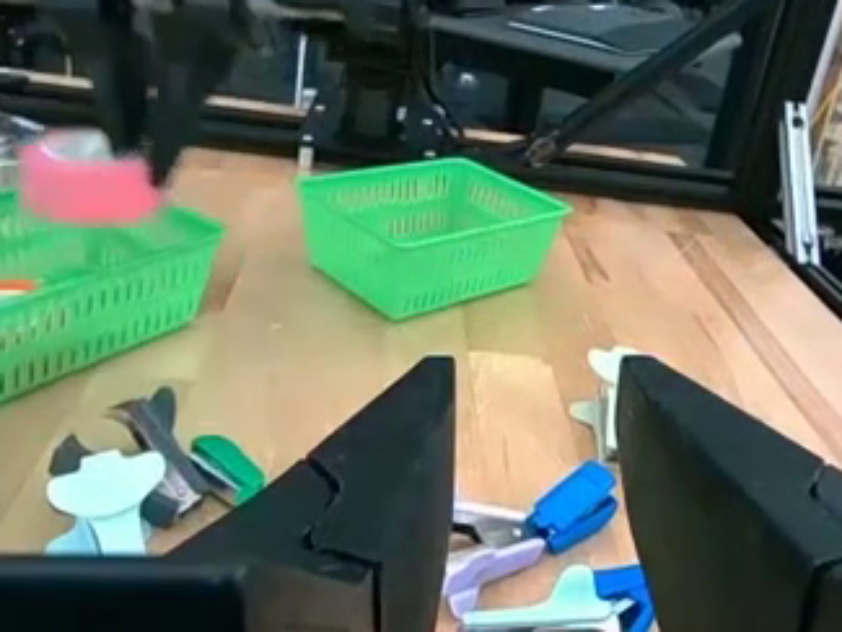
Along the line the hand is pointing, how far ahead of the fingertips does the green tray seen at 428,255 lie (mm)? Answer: 367 mm
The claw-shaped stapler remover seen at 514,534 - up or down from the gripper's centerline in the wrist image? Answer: down
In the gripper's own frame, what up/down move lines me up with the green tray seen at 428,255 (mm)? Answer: 118 mm down
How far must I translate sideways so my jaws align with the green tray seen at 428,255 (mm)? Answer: 27 mm left
